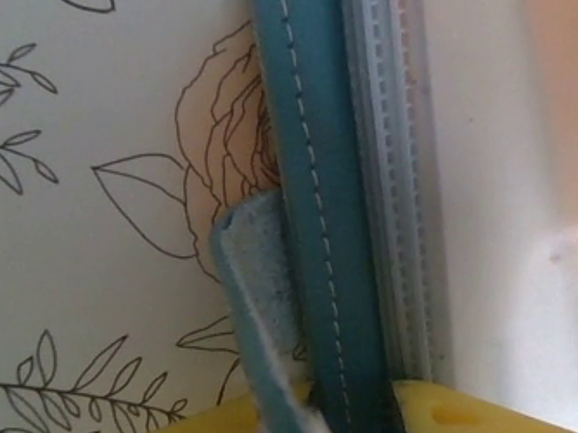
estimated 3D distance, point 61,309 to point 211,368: 2.1 centimeters
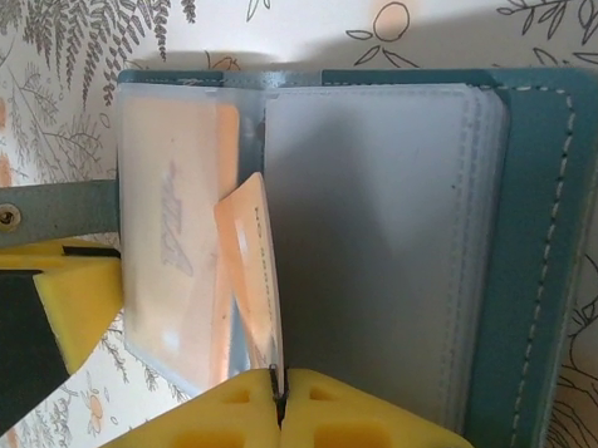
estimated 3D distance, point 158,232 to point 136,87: 4.5 centimeters
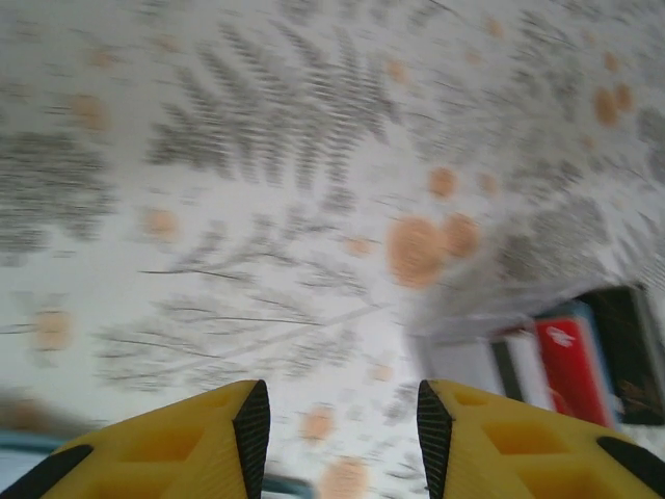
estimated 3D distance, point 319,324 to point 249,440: 14.9 centimeters
